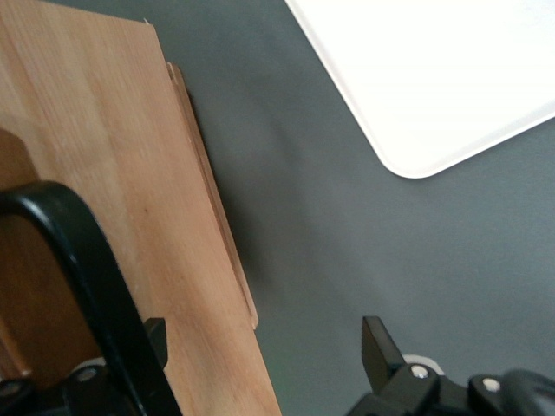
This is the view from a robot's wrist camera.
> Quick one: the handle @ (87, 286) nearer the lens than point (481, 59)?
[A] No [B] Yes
B
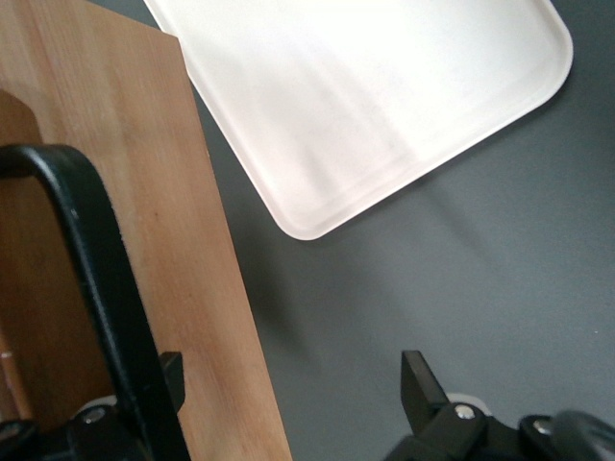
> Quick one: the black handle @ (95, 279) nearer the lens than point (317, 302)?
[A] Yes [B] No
A
